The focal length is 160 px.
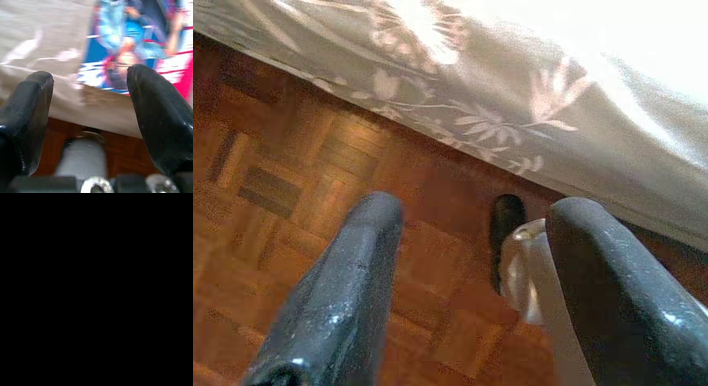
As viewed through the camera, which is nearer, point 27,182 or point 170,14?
point 27,182

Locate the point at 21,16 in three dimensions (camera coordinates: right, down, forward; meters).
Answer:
(-0.107, -0.114, 0.219)

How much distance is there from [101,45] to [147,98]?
6.31 inches

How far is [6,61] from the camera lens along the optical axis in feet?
0.74

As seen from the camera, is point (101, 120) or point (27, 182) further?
point (101, 120)

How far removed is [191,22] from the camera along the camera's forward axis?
20.8 cm

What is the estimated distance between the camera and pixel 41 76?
0.266 feet

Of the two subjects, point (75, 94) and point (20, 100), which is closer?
point (20, 100)

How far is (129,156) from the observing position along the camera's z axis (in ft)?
2.69

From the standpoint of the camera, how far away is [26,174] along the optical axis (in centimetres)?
6.4

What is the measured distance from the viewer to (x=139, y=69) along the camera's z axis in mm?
88

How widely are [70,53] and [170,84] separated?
0.17 metres

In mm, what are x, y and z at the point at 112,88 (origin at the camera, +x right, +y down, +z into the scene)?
(22, -11, 224)

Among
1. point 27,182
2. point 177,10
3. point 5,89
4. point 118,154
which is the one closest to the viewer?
point 27,182

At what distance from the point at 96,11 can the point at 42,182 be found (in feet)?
0.72

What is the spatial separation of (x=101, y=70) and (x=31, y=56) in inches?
4.06

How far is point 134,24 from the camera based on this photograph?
211mm

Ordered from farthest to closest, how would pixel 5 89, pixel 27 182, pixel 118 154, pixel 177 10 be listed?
pixel 118 154
pixel 5 89
pixel 177 10
pixel 27 182

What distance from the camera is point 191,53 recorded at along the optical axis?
0.21 metres

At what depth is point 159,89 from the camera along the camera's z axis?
68 millimetres

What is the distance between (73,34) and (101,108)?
112 mm

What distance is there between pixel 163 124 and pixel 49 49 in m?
0.20

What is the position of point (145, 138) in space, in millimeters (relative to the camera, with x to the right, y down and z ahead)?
(23, 20, 79)
